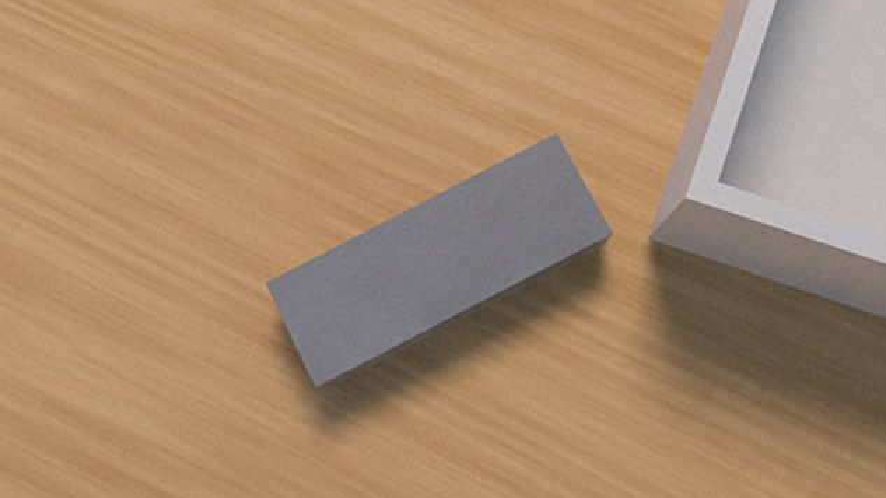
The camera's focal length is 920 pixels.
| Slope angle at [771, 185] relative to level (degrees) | 0° |
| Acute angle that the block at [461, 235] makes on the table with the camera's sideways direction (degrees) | 27° |
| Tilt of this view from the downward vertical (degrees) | 10° |
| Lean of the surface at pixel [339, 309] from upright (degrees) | 90° |
